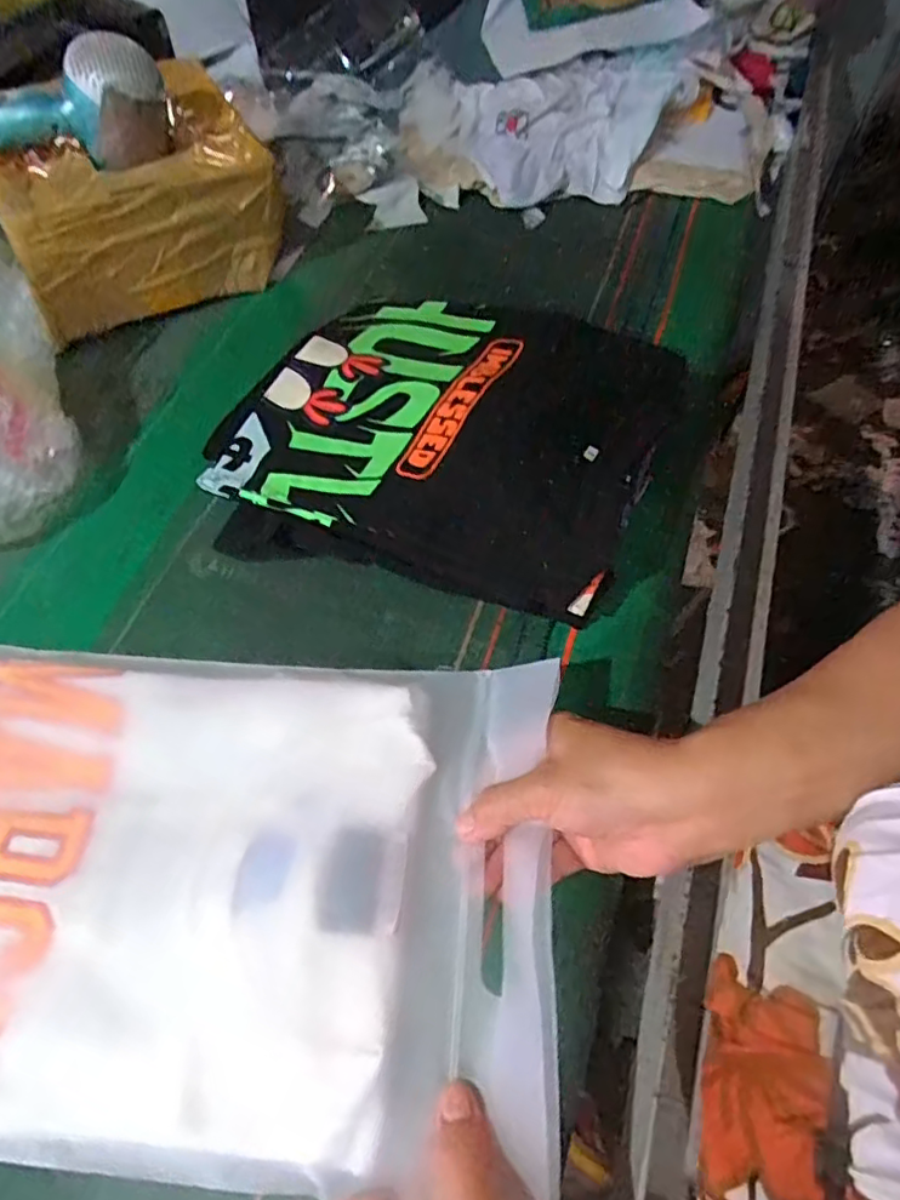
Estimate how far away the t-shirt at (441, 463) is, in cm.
45.7
